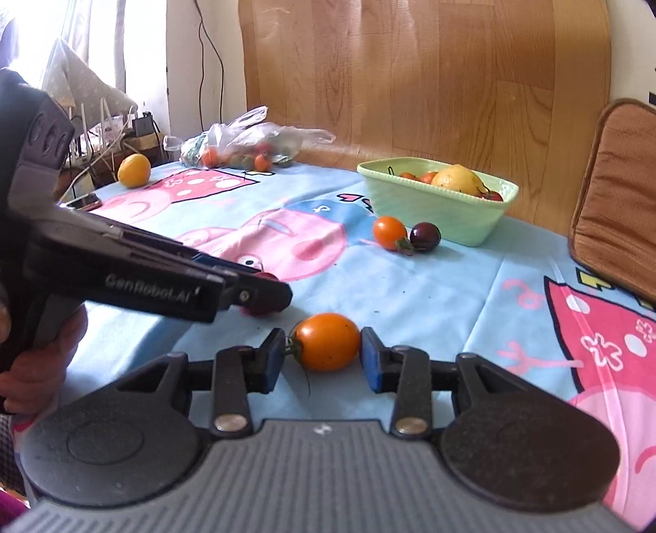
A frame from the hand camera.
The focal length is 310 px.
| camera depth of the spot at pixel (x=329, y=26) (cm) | 45.6 |
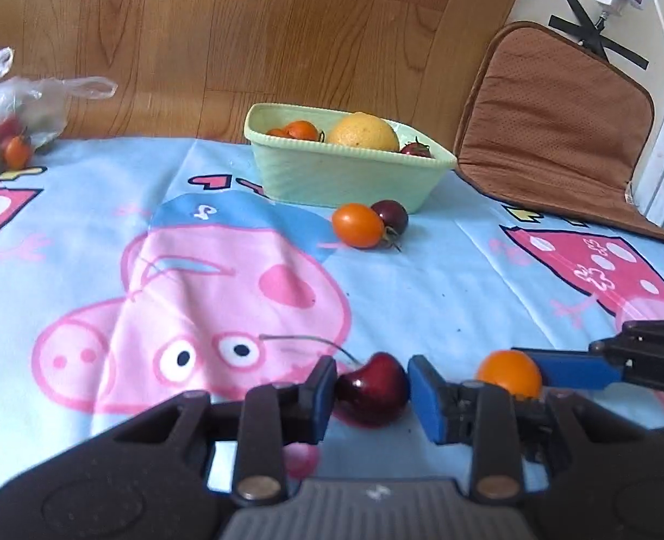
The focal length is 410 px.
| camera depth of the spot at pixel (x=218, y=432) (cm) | 9.8 |
